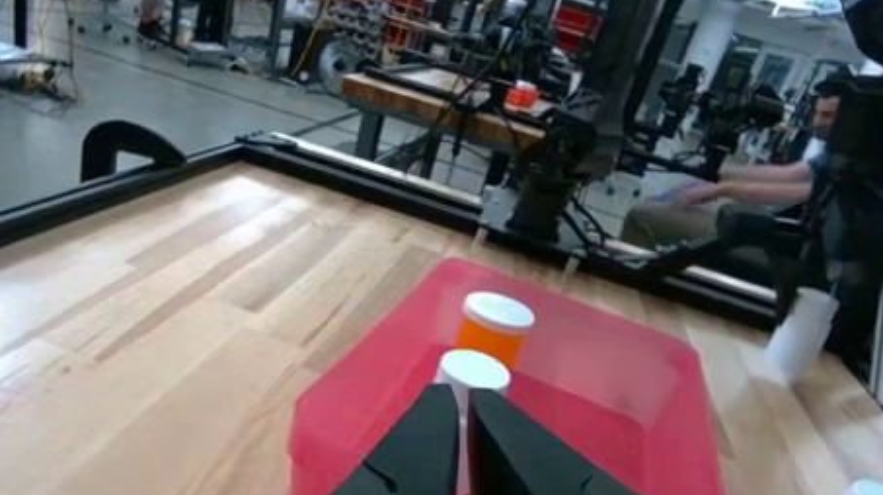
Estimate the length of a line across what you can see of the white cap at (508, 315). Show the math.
Actual size ≈ 4.4 cm
Opposite edges: (464, 301), (533, 324)
Size in pixels = √((533 - 464)² + (324 - 301)²) = 73 px
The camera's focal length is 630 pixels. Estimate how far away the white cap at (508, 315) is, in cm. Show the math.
Distance from the camera = focal length × actual size / size in pixels = 630 × 4.4 / 73 = 38.0 cm
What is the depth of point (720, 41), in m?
3.136
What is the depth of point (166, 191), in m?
0.618
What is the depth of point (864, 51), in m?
0.477
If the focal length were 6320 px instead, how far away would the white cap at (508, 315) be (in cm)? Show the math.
Distance from the camera = focal length × actual size / size in pixels = 6320 × 4.4 / 73 = 380.9 cm
